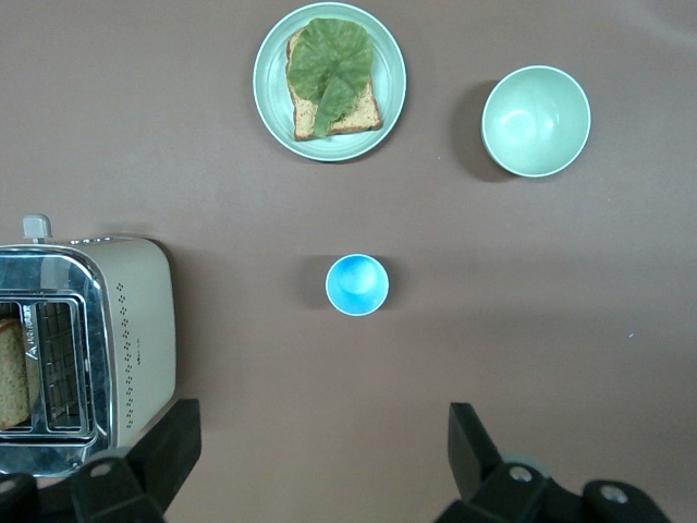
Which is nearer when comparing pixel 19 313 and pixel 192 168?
pixel 19 313

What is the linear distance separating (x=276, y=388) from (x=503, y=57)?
1.842 ft

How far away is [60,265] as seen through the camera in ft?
1.37

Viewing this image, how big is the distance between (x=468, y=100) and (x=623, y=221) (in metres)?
0.28

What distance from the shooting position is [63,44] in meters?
0.56

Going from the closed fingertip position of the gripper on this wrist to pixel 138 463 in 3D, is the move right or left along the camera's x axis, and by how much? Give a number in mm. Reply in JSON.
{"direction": "left", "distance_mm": 48}

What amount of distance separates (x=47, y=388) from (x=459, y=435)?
0.48 meters

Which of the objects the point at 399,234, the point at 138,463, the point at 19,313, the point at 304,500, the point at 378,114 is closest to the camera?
the point at 138,463

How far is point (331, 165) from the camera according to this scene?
58.2 centimetres

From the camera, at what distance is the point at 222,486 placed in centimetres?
64.0

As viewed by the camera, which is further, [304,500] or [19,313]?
[304,500]

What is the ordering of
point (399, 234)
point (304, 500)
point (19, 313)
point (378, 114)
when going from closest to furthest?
point (19, 313), point (378, 114), point (399, 234), point (304, 500)

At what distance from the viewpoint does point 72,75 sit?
1.857ft

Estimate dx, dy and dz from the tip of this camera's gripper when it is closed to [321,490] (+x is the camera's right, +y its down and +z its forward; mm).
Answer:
(-36, 281, 476)

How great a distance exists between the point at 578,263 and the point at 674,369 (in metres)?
0.22

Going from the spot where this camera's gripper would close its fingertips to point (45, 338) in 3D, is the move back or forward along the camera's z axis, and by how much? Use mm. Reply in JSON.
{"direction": "forward", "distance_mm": 274}

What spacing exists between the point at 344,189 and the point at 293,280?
14.8 centimetres

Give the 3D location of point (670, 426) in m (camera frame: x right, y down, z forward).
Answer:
(0.475, 0.239, 0.625)

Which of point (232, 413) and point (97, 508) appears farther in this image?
point (232, 413)

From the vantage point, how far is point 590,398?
2.035ft

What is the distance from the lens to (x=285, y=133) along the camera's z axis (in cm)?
56.5

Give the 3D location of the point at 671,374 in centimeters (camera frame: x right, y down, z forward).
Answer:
(47.0, 15.9, 61.5)

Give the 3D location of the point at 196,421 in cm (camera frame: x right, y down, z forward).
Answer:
(-5.4, 5.4, 14.7)

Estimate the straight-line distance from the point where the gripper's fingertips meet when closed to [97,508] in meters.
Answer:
0.09

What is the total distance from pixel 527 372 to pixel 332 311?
29.9 centimetres

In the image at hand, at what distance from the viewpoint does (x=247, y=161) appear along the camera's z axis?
1.905 feet

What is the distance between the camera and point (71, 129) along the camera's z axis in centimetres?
57.4
